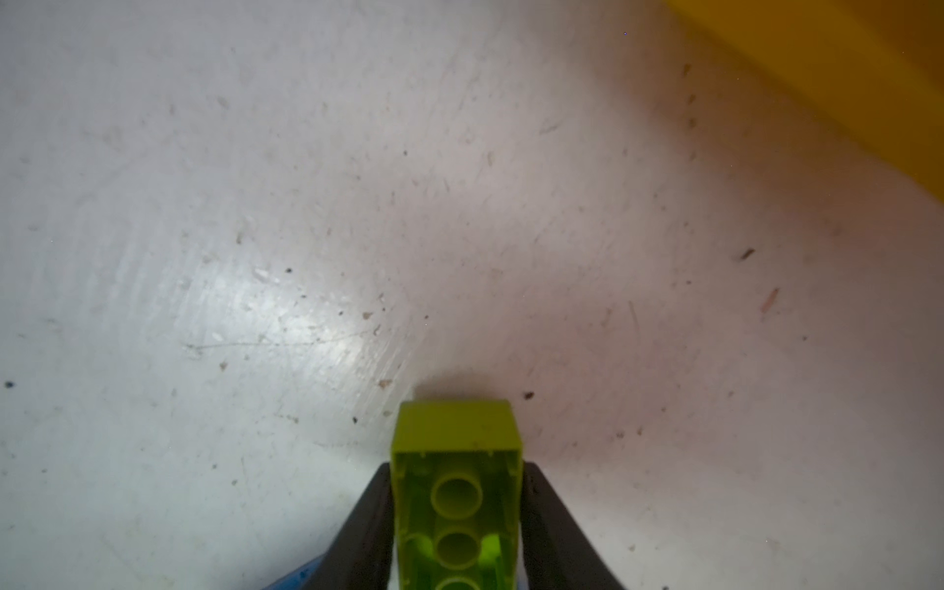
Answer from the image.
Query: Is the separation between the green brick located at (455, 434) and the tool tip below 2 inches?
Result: Yes
